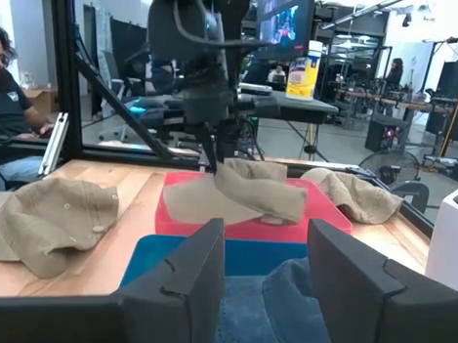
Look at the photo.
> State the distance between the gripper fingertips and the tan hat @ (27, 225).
approx 371 mm
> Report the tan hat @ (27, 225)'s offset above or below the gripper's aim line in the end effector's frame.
128 mm down
